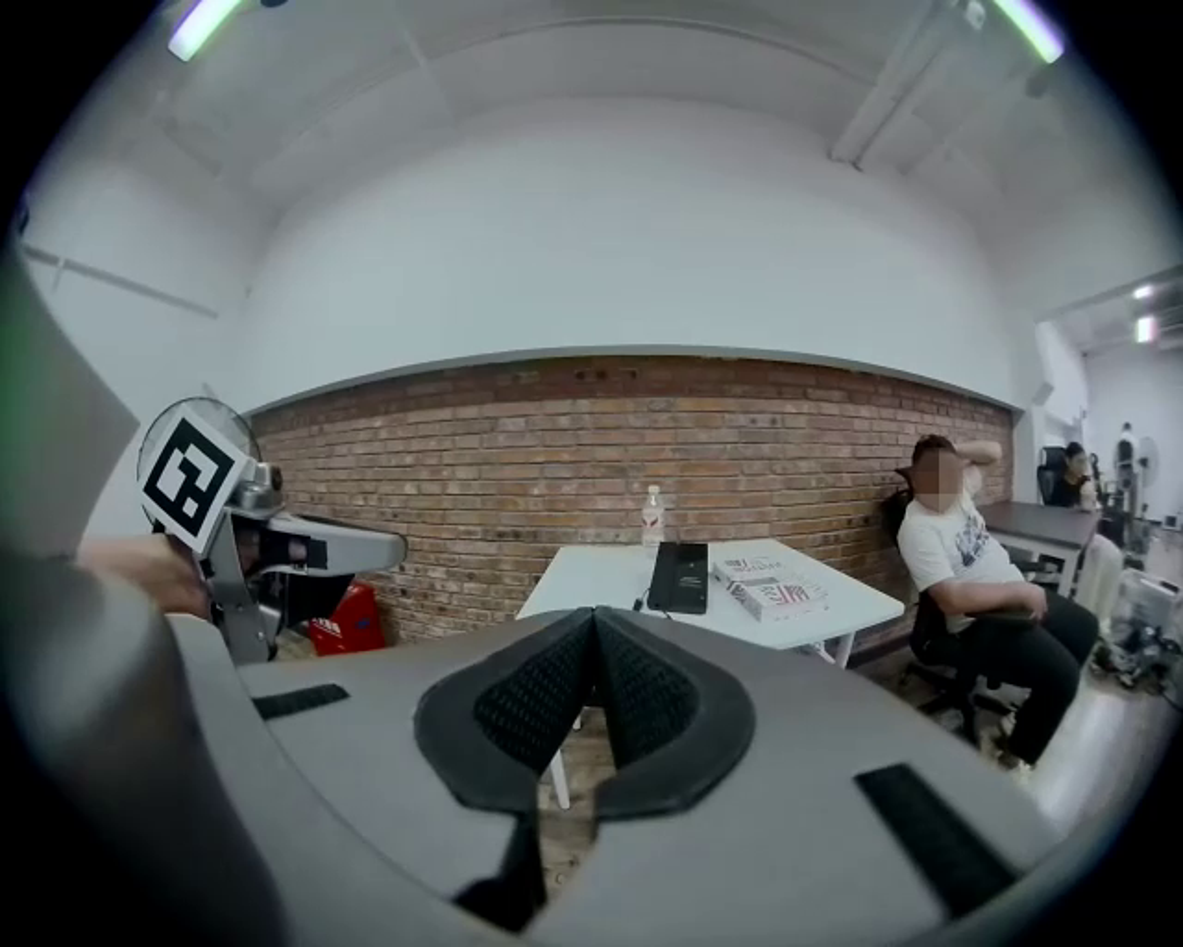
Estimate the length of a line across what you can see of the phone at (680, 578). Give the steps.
True size ≈ 11.9 cm
Endpoints: (651, 578), (707, 578)
Size in pixels = 707 - 651 = 56 px
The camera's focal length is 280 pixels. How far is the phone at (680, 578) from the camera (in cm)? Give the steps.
Distance from the camera = focal length * true size / size in pixels = 280 * 11.9 / 56 = 59.5 cm
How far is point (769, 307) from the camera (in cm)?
81.5
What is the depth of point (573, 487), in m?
1.015
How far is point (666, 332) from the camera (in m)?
0.845
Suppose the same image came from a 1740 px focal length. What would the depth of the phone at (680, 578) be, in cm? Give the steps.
Distance from the camera = focal length * true size / size in pixels = 1740 * 11.9 / 56 = 369.8 cm
